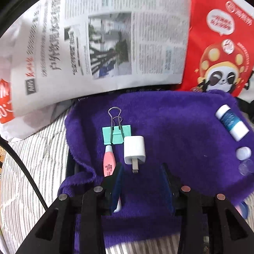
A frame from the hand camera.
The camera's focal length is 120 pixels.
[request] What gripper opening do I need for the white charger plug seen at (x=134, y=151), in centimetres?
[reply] Around 2.6cm.
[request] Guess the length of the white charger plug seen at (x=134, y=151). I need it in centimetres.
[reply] Around 4.7cm.
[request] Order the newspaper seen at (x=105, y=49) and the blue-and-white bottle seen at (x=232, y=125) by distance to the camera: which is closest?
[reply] The newspaper.
